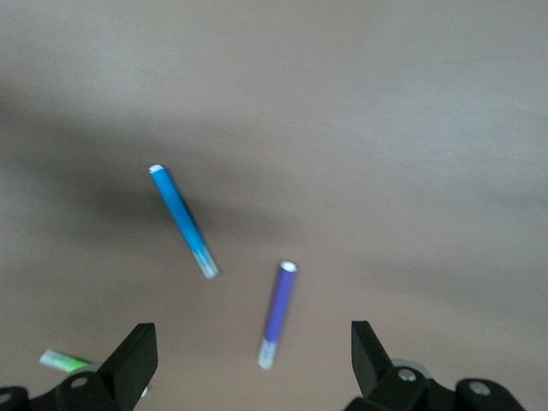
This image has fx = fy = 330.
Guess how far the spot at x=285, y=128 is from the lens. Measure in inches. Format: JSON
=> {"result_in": 13.0}
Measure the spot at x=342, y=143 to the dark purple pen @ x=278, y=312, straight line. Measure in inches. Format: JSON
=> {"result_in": 7.7}
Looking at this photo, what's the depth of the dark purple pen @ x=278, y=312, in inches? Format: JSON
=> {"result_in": 14.4}
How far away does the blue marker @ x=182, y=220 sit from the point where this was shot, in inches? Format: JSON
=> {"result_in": 13.6}
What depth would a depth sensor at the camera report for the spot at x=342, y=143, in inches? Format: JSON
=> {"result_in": 13.1}
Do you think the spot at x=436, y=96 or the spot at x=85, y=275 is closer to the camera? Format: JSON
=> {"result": "spot at x=436, y=96"}
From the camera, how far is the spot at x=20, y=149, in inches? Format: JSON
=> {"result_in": 13.9}
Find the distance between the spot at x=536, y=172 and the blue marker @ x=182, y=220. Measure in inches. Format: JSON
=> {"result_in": 14.2}
